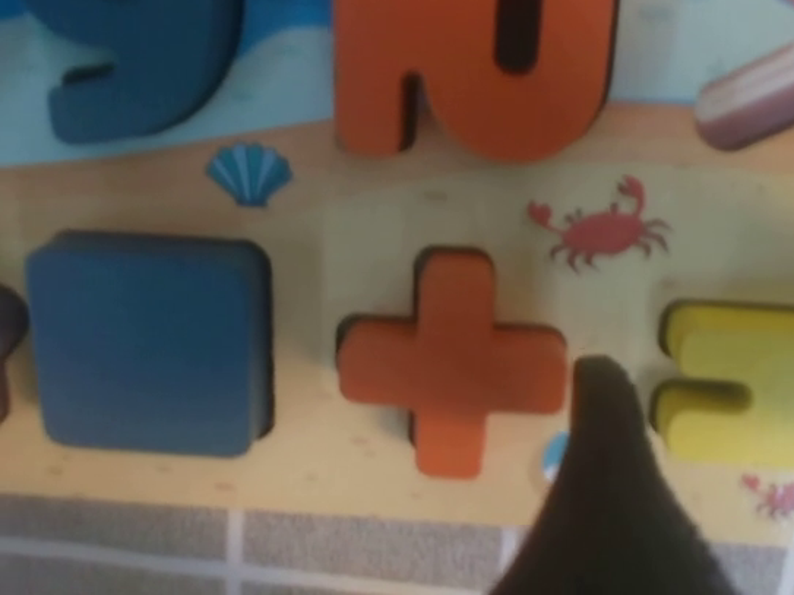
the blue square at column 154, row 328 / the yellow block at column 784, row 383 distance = 9 cm
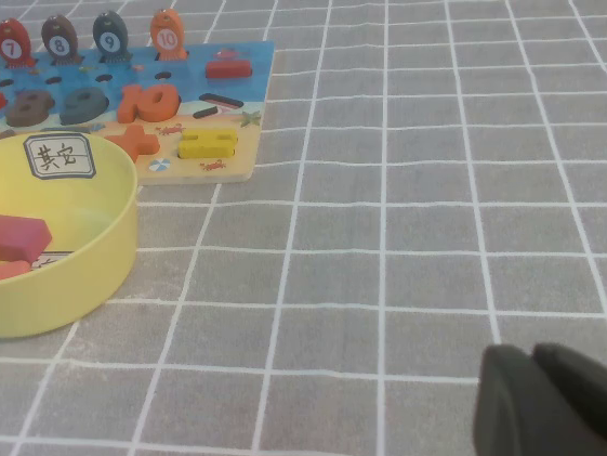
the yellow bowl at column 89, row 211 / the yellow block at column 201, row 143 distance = 8 cm
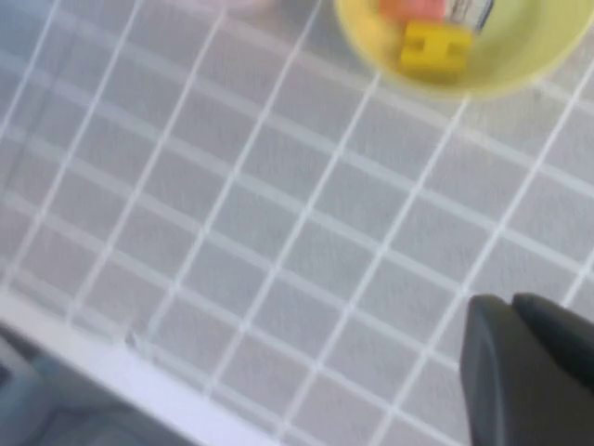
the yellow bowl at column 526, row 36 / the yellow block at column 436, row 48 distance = 5 cm
